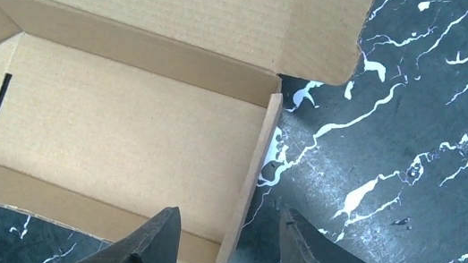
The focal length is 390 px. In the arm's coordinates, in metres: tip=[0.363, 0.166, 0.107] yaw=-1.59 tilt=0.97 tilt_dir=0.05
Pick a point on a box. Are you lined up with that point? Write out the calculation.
Box: at (81, 106)
Where the gripper would land if lowered straight down: (246, 212)
Offset right in the image ≈ -0.106 m
Offset up in the image ≈ 0.069 m
Image right, in the arm's axes = (cos(yaw), sin(yaw)) = (cos(-1.59), sin(-1.59)) = (-0.019, -1.000)
Image up, in the arm's axes = (-sin(yaw), cos(yaw)) = (1.000, -0.019)
Move = offset right · image right + offset up · image up = -0.106 · (-0.019, -1.000) + 0.069 · (1.000, -0.019) = (0.071, 0.105) m
New position = tip + move = (0.363, 0.166) + (0.071, 0.105) = (0.434, 0.271) m
Length of the move = √(0.071² + 0.105²) = 0.127 m
Lined up (within 0.02 m)? 0.127 ≥ 0.02, so no
